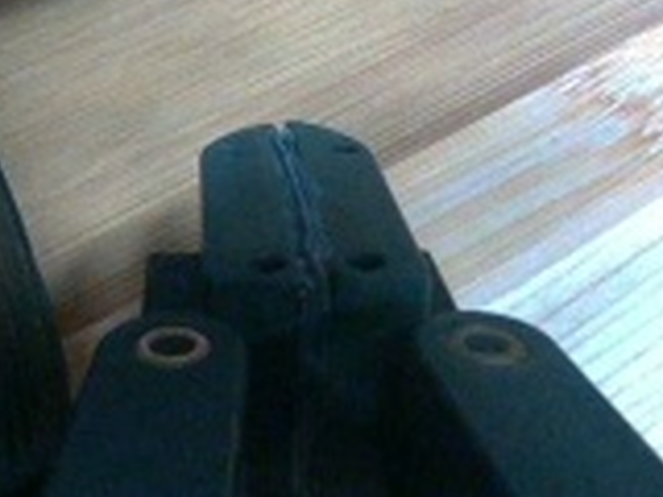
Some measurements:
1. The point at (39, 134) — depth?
roughly 5.1 inches
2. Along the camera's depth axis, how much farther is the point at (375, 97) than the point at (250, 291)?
roughly 2.3 inches
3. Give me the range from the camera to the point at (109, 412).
roughly 2.5 inches
